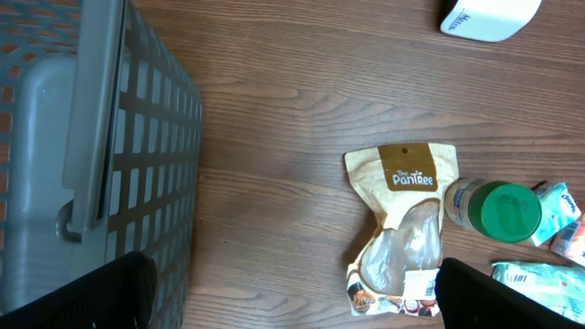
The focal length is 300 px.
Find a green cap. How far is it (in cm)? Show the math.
Position in the image: (505, 204)
Endpoints: (498, 239), (511, 184)
Size in pixels = √((511 − 498)² + (239 − 184)²) = 57 px
True size ≈ 6.2 cm
Distance from the camera = focal length × true size / size in pixels = 300 × 6.2 / 57 = 32.6 cm
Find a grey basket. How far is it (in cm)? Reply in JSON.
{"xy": [101, 105], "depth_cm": 13.6}
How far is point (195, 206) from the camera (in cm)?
41.1
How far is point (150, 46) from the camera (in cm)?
20.2
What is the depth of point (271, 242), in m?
0.411
